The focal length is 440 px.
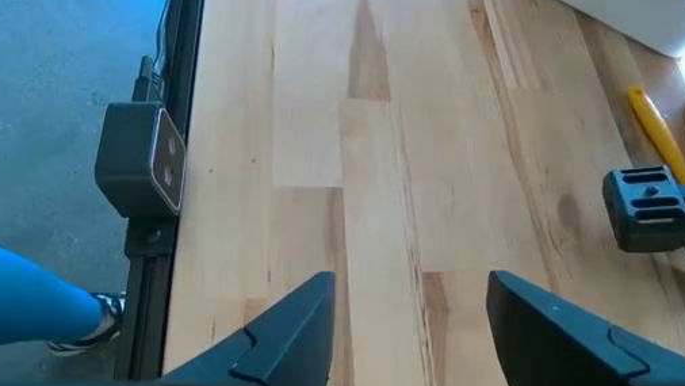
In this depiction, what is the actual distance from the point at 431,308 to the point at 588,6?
0.315 metres

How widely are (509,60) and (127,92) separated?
1.166 meters

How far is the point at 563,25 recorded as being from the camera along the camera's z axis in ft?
1.242

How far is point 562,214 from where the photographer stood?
28.7cm

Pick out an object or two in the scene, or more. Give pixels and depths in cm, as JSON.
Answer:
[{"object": "handle", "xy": [651, 129], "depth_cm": 32.7}]

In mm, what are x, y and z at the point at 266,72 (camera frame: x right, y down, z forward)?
(-52, -83, 314)

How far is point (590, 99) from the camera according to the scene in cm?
34.1

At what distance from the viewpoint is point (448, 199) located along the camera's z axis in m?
0.283

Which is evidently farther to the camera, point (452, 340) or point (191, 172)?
point (191, 172)

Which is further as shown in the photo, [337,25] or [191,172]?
[337,25]

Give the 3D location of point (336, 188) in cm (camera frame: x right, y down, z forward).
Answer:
(-0.3, -0.2, 27.8)

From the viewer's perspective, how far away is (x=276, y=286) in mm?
245

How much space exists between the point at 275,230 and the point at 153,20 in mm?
1352

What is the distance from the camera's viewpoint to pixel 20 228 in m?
1.052

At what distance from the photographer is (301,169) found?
11.06 inches

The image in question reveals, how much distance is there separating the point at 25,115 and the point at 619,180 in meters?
1.365

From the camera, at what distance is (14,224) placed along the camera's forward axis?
105.4 cm

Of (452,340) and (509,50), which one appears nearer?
(452,340)
